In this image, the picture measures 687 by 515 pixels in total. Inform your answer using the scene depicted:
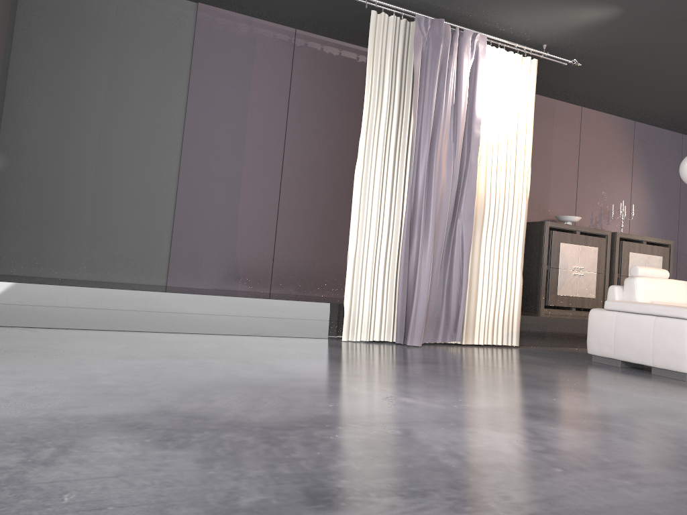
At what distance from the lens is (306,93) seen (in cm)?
610

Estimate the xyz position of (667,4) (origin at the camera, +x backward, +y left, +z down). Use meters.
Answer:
(-4.90, -2.67, -1.85)

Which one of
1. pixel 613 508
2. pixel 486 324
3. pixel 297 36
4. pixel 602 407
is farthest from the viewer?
pixel 297 36

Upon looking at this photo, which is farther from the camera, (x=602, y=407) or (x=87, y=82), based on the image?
(x=87, y=82)

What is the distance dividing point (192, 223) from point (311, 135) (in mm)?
1514

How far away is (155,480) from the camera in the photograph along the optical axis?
58.6 inches

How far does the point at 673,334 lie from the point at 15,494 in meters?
4.42

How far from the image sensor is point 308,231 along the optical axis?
6.06m

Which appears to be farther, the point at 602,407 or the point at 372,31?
the point at 372,31

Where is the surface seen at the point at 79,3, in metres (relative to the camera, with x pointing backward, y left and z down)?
(-5.23, 2.32, -1.98)

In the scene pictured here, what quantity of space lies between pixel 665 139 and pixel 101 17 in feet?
24.4

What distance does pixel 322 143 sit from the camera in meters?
6.16

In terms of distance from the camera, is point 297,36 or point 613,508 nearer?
point 613,508

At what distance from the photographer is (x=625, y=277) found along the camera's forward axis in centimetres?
742

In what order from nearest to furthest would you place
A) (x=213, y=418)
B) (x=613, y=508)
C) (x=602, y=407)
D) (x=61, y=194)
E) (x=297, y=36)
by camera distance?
1. (x=613, y=508)
2. (x=213, y=418)
3. (x=602, y=407)
4. (x=61, y=194)
5. (x=297, y=36)

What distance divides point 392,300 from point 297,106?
2268 millimetres

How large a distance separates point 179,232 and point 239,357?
88.3 inches

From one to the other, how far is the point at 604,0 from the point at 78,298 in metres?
4.75

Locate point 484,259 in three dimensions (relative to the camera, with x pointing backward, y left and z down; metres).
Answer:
(-5.57, -1.32, 0.29)

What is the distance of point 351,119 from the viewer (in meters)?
6.32

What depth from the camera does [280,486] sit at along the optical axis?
152 centimetres

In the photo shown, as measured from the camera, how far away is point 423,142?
16.9 ft

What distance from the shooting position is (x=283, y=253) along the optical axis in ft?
19.5
